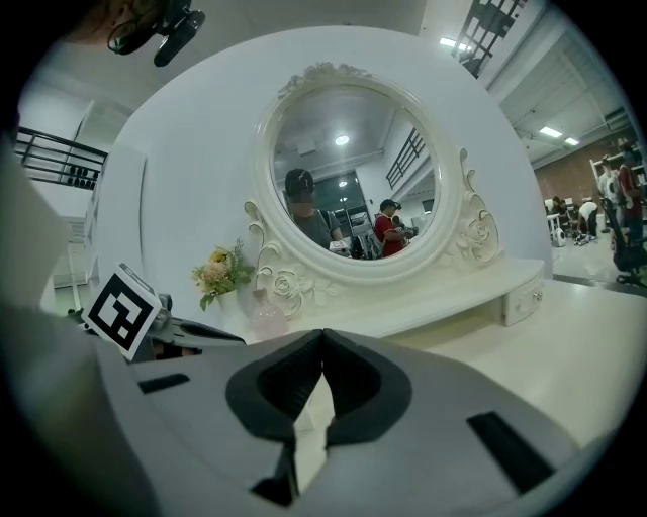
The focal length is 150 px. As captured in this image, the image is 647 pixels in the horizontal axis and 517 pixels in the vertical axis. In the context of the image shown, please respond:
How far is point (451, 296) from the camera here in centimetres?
24.2

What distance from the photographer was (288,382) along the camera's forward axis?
0.217 feet

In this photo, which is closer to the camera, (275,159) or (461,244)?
(461,244)

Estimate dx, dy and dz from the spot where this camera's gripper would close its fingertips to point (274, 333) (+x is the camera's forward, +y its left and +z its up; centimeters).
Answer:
(17.4, 9.3, -10.3)

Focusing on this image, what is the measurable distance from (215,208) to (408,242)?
566mm

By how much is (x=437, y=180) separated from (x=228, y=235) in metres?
0.611

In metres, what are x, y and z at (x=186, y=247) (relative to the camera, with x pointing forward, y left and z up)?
(0.441, 0.496, 0.031)

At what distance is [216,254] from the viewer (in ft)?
1.136

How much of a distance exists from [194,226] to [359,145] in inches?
23.33

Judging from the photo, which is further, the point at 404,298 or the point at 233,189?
the point at 233,189

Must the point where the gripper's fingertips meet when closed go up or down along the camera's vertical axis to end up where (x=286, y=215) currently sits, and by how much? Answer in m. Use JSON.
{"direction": "up", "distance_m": 0.149}

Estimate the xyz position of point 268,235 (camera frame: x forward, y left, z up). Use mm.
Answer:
(356, 135, 50)

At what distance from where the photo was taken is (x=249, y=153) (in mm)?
392

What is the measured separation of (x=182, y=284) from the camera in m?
0.452

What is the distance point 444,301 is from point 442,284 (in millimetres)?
84

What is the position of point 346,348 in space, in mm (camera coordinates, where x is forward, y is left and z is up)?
(77, -12, -52)

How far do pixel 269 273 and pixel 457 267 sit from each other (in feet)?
1.515

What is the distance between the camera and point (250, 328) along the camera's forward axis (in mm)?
357

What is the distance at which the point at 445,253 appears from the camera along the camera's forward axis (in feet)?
0.992

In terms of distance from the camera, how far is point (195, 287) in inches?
17.41

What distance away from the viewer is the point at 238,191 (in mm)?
403

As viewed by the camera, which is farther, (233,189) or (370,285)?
(233,189)

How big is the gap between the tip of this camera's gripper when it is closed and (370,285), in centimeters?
24.9

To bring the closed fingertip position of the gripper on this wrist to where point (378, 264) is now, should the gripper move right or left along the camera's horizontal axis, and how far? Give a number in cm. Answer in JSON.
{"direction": "right", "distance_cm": 12.5}
